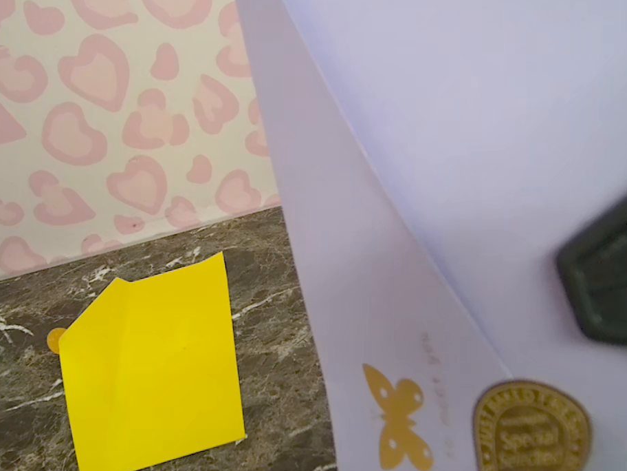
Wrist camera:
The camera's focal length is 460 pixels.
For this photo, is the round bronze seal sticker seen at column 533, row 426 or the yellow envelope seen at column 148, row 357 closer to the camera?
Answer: The round bronze seal sticker is nearer.
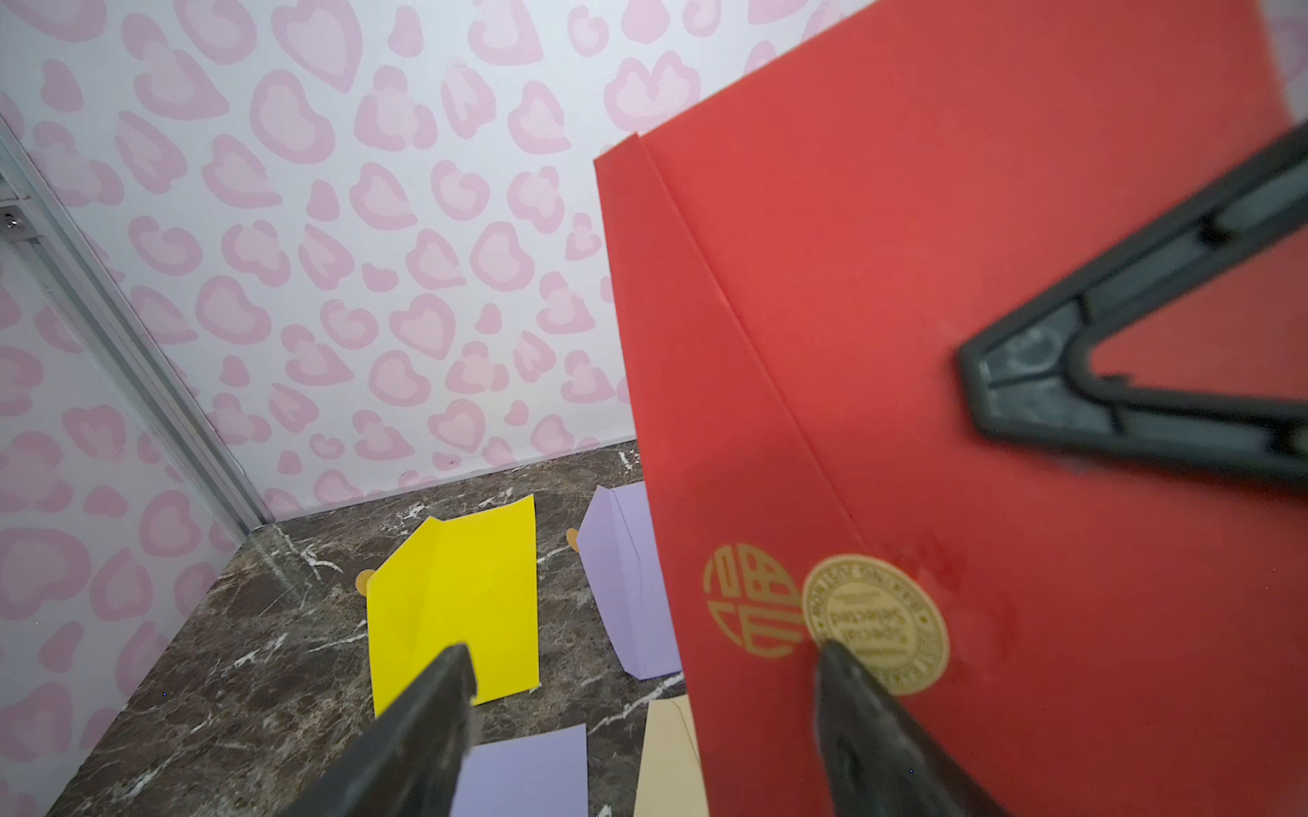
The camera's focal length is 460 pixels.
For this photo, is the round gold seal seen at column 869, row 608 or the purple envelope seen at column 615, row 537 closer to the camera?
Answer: The round gold seal is nearer.
